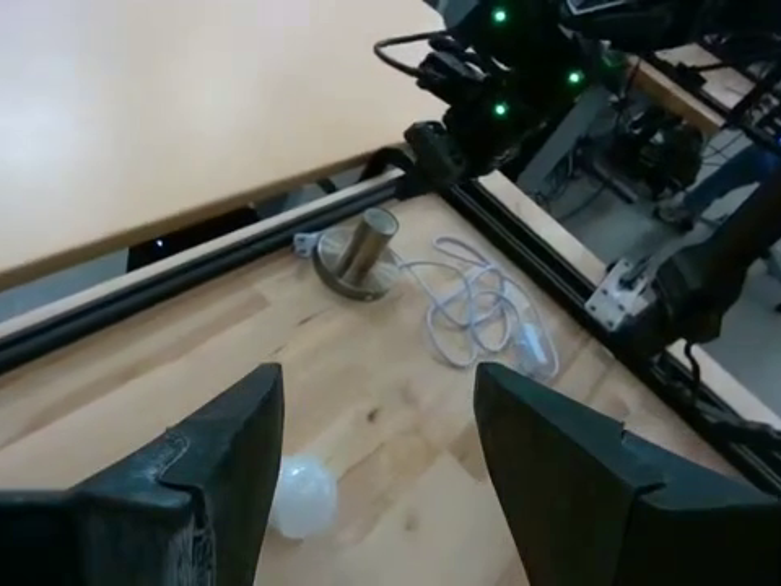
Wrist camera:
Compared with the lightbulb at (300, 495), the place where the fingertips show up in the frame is higher.
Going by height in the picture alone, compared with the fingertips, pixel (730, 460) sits lower.
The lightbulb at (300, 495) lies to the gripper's left.
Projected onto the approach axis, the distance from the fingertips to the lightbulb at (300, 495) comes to 21 centimetres.
